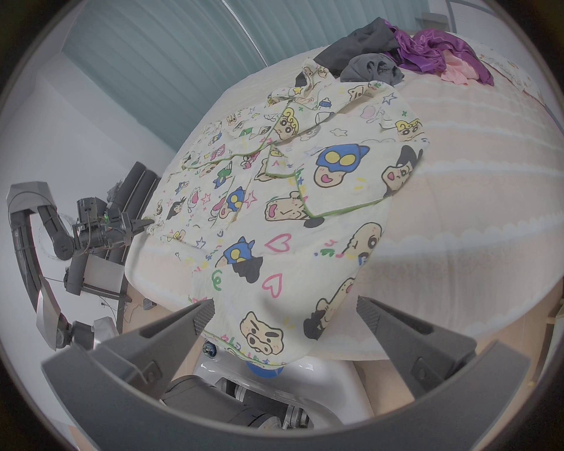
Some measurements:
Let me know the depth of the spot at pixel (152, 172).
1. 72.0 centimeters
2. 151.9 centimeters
2. 151.9 centimeters
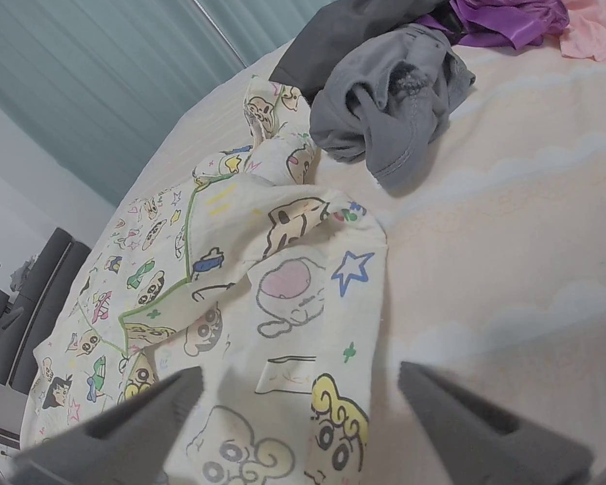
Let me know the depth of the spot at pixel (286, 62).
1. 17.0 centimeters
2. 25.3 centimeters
2. 25.3 centimeters
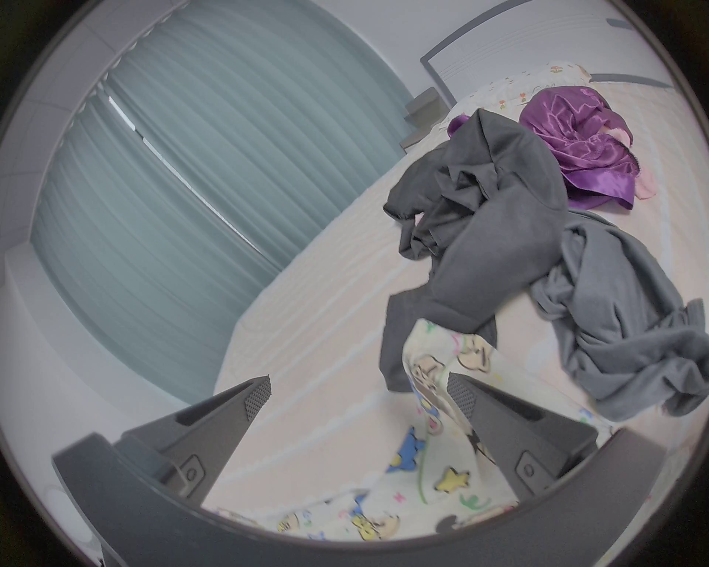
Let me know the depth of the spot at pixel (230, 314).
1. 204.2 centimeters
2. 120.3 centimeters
2. 120.3 centimeters
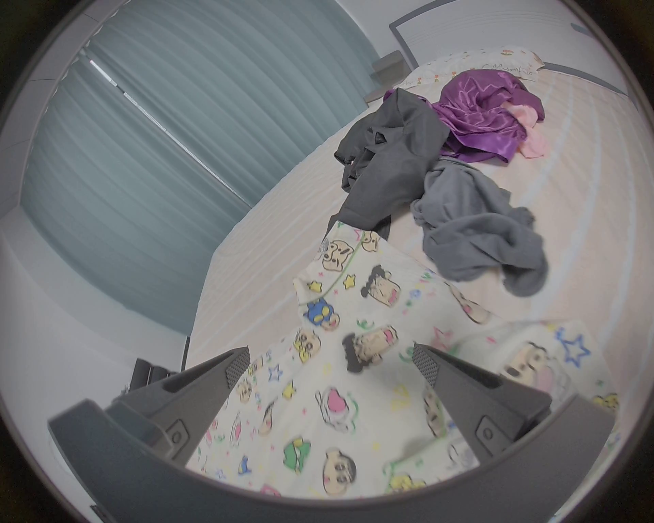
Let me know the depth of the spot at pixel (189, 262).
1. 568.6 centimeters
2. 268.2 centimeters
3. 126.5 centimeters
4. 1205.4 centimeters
3. 126.5 centimeters
